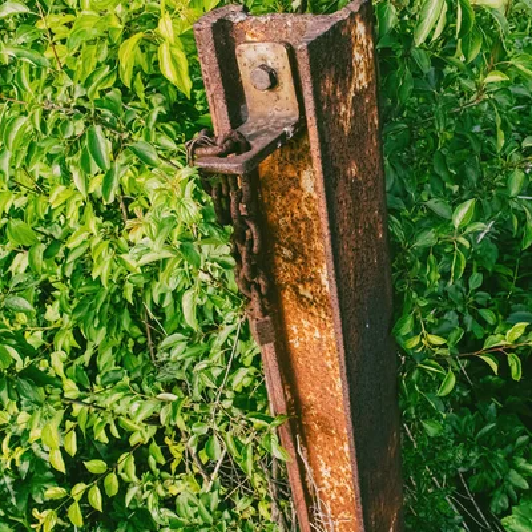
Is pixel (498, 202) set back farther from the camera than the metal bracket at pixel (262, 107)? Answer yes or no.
yes
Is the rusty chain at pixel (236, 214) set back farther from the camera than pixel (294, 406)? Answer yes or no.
no
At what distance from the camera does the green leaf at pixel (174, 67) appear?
~112.5cm
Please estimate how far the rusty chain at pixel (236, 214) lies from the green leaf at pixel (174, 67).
~18.3cm
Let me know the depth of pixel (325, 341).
~118.5cm
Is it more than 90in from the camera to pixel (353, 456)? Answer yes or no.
no
